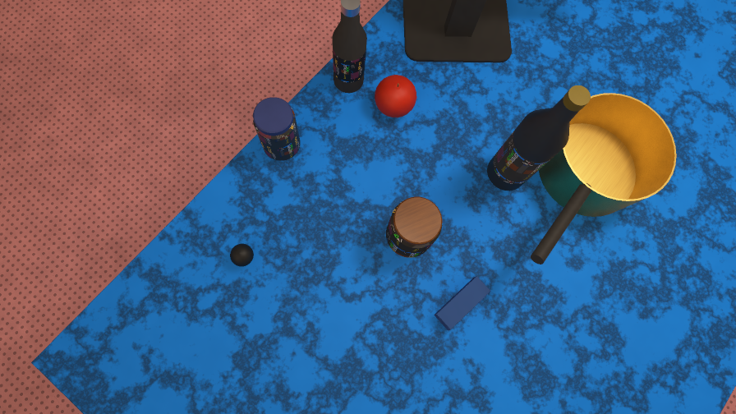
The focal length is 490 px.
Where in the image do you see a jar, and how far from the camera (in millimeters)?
(277, 128), 807 millimeters

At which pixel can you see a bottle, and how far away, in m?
(349,48), 0.831 m

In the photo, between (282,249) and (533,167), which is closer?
(533,167)

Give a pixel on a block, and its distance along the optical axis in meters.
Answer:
(462,303), 0.845 meters

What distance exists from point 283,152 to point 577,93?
1.609 ft

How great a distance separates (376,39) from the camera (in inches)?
39.66

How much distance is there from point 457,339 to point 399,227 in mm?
235

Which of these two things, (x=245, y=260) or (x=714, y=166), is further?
(x=714, y=166)

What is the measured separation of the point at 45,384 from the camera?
138.5 centimetres

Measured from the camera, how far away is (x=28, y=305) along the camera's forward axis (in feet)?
4.724

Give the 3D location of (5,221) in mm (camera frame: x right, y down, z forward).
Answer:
(-1111, 44, 1503)

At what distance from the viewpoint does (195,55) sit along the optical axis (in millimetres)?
1690

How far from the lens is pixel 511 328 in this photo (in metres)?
0.863

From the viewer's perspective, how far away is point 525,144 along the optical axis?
0.762 meters

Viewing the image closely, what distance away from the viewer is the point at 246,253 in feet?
2.749

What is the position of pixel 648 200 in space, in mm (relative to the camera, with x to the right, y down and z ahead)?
(539, -13, 942)

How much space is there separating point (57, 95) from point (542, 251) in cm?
162.0

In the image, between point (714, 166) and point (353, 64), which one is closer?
point (353, 64)

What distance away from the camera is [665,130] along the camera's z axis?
86.1 centimetres

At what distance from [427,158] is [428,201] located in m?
0.167

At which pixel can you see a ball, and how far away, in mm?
(241, 255), 835 mm
